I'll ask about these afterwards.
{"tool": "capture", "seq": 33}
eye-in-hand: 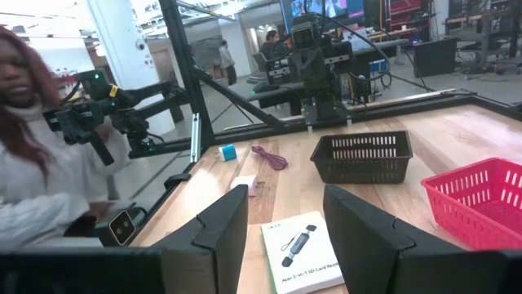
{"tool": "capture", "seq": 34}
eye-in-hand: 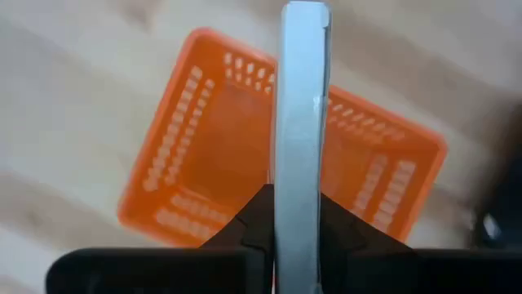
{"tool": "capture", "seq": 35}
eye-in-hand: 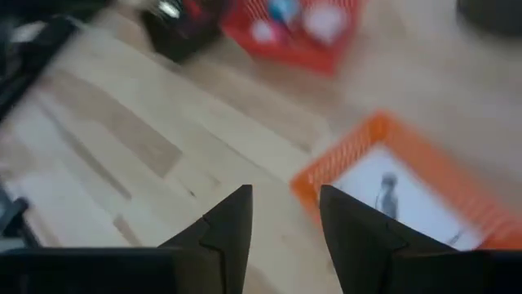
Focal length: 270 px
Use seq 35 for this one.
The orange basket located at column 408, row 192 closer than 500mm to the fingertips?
yes
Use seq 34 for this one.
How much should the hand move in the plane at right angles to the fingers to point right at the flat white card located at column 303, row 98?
0mm to the right; 44mm up
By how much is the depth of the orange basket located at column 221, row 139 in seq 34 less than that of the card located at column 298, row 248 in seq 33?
120mm
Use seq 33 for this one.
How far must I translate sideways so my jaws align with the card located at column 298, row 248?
33mm to the right
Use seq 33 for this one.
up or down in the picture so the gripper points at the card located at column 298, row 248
down
